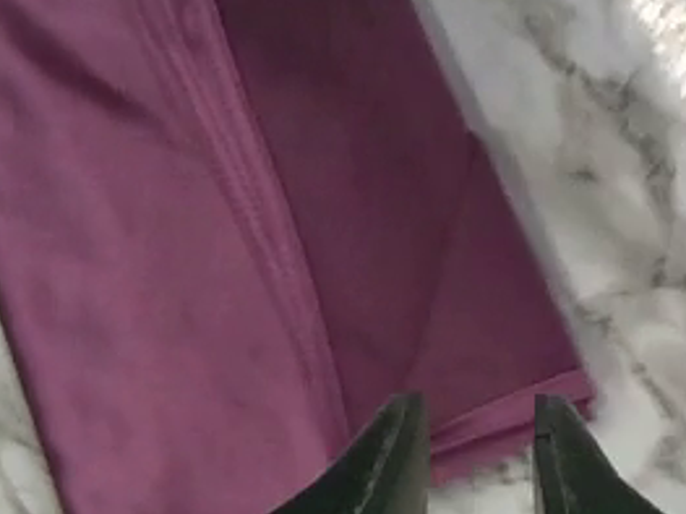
Q1. How far is point [202, 173] from where the picture was taken in cm? Round it. Tell me briefly.
A1. Looking through the camera, point [202, 173] is about 32 centimetres away.

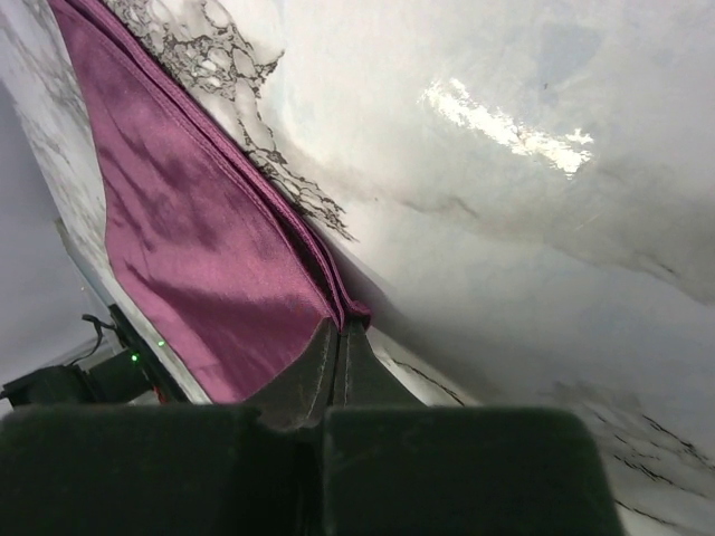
Q2. How far is point [442, 238] from where the picture was taken in cm? Round it. Tell me briefly.
A2. Looking through the camera, point [442, 238] is about 11 centimetres away.

